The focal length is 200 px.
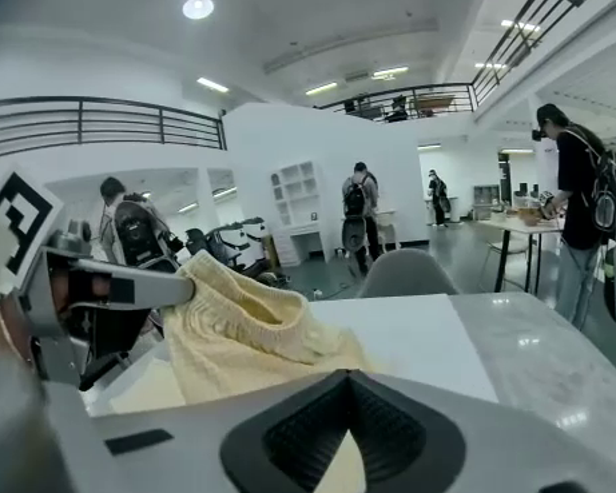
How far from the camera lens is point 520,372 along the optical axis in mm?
174

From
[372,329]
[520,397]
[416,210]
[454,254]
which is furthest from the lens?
[416,210]

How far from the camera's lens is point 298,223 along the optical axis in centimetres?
432.0

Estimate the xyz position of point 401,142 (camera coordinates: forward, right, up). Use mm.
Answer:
(3286, 1627, 1962)

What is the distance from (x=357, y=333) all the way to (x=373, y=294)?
0.37 m

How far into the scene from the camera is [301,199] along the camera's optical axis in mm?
4156

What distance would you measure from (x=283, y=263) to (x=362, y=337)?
377.9 cm

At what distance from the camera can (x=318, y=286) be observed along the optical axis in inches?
109.25

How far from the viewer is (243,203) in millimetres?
4684

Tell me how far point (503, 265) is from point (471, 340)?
153.3cm

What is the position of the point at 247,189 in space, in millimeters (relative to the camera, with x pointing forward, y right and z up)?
(4574, -1363, 1293)

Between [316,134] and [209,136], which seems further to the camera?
[209,136]

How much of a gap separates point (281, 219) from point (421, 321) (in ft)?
13.70

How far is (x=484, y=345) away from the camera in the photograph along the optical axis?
26.0 centimetres

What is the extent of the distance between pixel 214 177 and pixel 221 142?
85.7 centimetres

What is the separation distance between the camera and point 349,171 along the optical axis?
372.1 centimetres

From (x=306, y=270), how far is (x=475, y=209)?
16.376 feet

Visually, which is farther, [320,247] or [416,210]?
[320,247]

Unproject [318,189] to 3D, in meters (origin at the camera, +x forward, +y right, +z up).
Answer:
(3.875, 0.187, 1.105)

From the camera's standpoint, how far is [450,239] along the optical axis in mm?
3397

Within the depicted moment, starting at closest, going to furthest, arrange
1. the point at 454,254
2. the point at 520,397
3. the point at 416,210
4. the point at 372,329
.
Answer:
1. the point at 520,397
2. the point at 372,329
3. the point at 454,254
4. the point at 416,210

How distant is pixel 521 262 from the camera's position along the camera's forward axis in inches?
70.84
